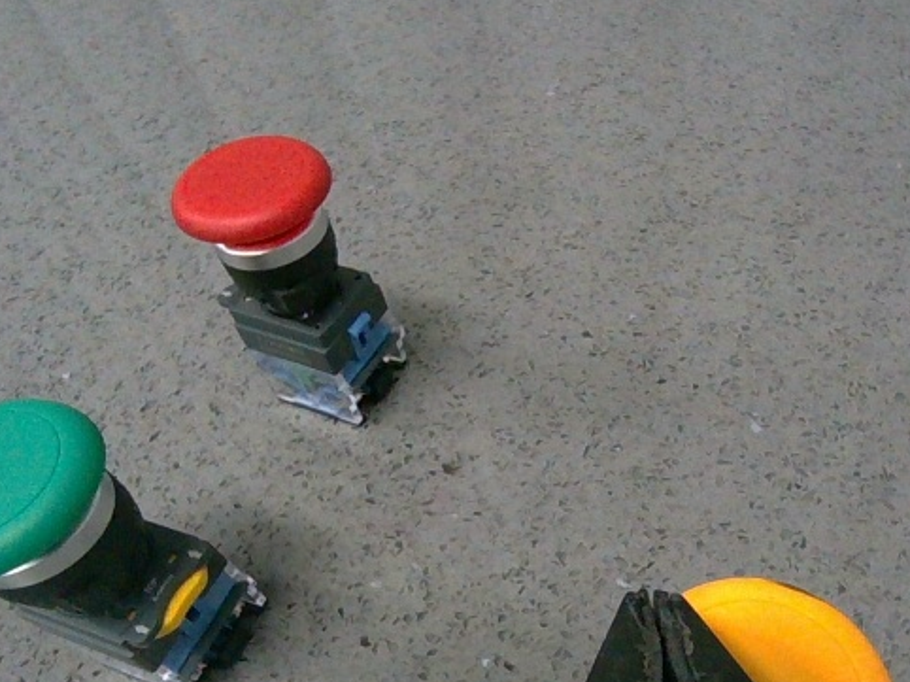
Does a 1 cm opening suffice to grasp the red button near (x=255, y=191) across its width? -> No.
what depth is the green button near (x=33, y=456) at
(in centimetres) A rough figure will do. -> About 13 cm.
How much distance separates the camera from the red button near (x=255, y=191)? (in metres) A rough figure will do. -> About 0.18 m.
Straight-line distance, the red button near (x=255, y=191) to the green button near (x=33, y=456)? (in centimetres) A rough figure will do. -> About 8 cm.
